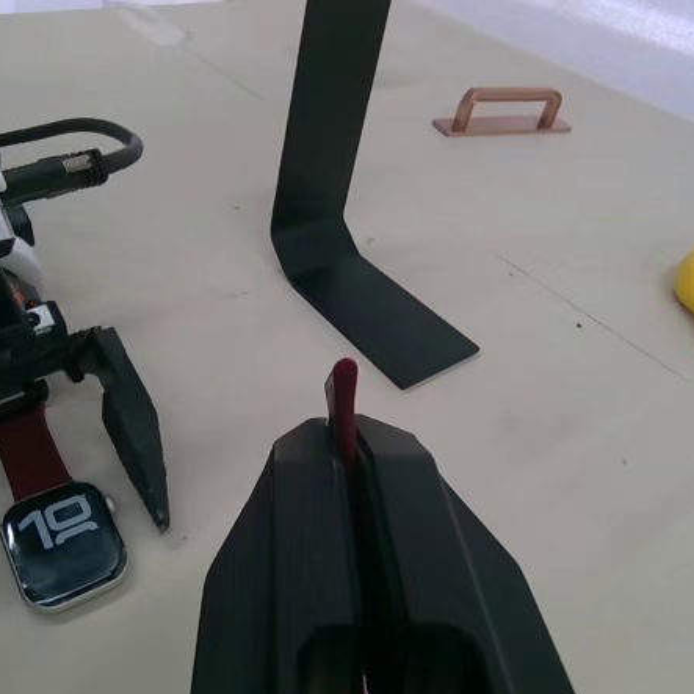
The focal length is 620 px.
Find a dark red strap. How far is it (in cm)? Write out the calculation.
Pixel: (33, 466)
Endpoints: (2, 462), (53, 443)
Size in pixels = sqrt((53 - 2)^2 + (462 - 443)^2) = 54 px
Actual size ≈ 1.9 cm
Depth = focal length * actual size / size in pixels = 620 * 1.9 / 54 = 21.8 cm
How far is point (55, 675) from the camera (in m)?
0.174
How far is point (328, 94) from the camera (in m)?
0.280
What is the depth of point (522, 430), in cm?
26.7
